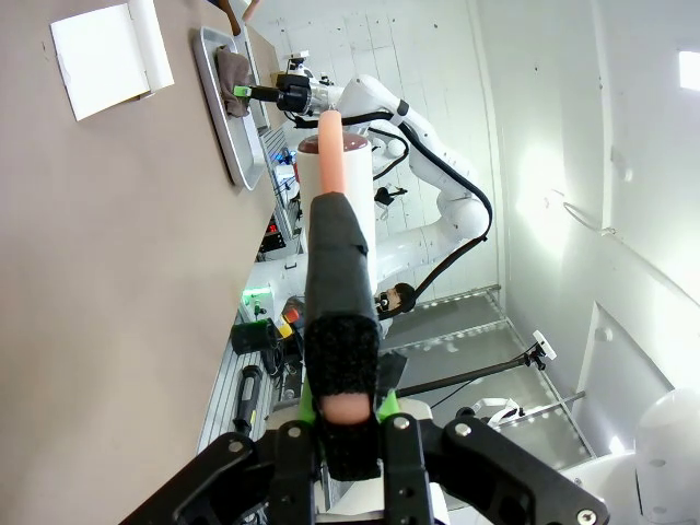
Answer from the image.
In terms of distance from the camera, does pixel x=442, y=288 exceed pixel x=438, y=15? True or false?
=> true
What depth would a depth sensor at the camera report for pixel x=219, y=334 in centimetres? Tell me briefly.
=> Pixel x=219, y=334 sits about 53.4 cm away.
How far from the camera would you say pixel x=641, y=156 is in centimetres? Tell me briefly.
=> Roughly 170.9 cm from the viewpoint.
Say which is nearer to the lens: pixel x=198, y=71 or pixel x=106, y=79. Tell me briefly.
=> Pretty sure it's pixel x=106, y=79.
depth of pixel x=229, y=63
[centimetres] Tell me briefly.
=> Its depth is about 71.9 cm.
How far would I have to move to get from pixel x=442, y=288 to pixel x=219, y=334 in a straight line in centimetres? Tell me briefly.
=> Close to 427.2 cm.
